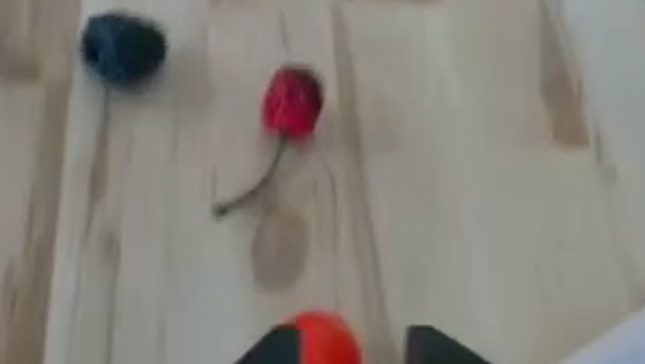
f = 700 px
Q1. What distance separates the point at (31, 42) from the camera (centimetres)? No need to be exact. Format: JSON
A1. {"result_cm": 23}

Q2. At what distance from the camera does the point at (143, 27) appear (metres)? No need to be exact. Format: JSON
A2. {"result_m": 0.22}

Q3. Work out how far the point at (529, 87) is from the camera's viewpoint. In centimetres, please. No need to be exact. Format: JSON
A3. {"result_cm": 26}

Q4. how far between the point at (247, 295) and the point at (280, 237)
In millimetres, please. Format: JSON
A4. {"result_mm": 22}

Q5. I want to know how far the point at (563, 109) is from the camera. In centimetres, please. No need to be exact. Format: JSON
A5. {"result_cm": 26}

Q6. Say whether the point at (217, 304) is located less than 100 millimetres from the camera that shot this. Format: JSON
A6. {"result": false}

